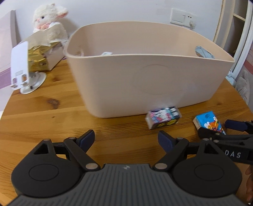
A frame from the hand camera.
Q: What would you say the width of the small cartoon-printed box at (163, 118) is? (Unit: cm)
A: ~3 cm
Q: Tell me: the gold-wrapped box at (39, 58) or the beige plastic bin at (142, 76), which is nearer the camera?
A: the beige plastic bin
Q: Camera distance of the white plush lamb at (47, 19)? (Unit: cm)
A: ~27 cm
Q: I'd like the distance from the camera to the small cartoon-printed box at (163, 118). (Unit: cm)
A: ~17 cm
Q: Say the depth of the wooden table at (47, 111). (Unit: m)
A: ~0.20 m
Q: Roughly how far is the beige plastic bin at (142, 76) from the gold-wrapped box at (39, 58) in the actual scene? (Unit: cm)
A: ~32 cm
